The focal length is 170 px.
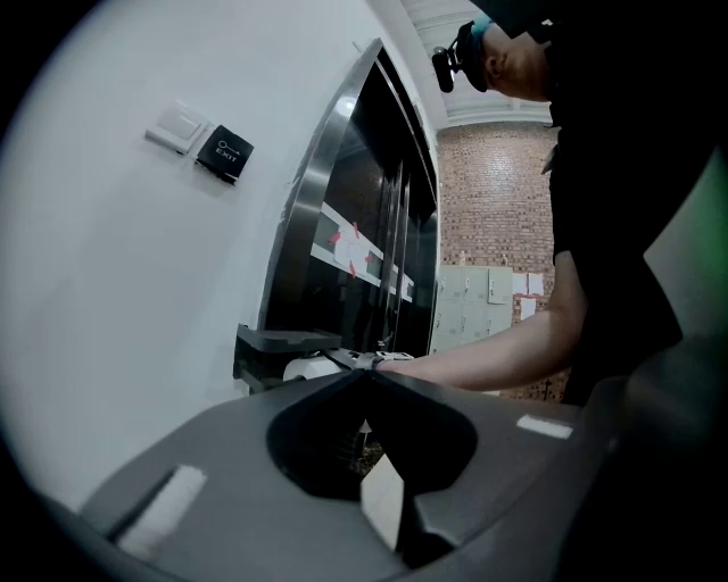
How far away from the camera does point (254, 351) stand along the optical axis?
10.01 inches

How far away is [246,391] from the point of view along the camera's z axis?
0.883 feet
